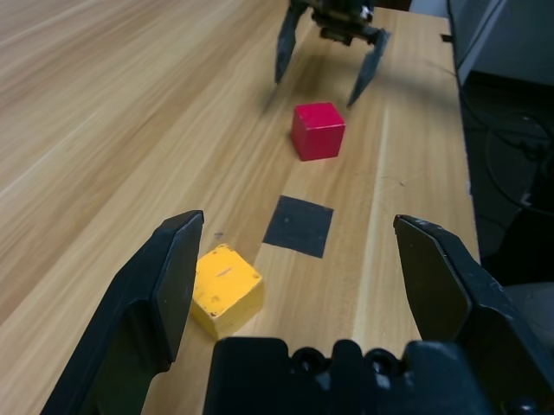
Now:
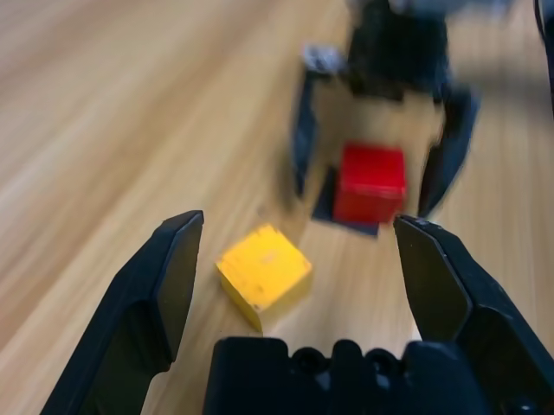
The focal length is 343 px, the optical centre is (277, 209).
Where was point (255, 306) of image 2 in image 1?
[212, 314]
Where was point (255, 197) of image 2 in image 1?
[214, 222]
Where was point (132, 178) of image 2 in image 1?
[98, 205]
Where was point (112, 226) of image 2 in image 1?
[76, 250]
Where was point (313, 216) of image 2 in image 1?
[265, 241]
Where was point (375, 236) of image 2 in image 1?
[321, 254]
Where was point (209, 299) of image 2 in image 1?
hidden
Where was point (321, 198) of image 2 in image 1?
[274, 222]
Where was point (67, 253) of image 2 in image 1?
[31, 276]
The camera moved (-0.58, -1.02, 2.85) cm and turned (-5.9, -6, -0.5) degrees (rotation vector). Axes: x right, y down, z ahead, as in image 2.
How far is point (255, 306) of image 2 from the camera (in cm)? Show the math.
Match in image 1: (212, 314)
Lens distortion: small
Without the rotation = (212, 314) rotated by (5.9, 6, 0.5) degrees = (249, 275)
Shift in y = 275 - 306 = -31 px
Pixels from centre = 275 - 209 = 66 px
Depth = (focal length * move down - pixels from centre * move ahead) / shift = (343 * (-1.02) - 66 * 2.85) / (-31) = (-349.86 - 188.1) / (-31) = -537.96 / (-31) = 17.4 cm
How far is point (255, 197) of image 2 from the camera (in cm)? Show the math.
Match in image 1: (214, 222)
Lens distortion: small
Without the rotation = (214, 222) rotated by (5.9, 6, 0.5) degrees = (251, 186)
Shift in y = 186 - 197 = -11 px
Pixels from centre = 186 - 209 = -23 px
Depth = (focal length * move down - pixels from centre * move ahead) / shift = (343 * (-1.02) - (-23) * 2.85) / (-11) = (-349.86 - (-65.55)) / (-11) = -284.31 / (-11) = 25.8 cm
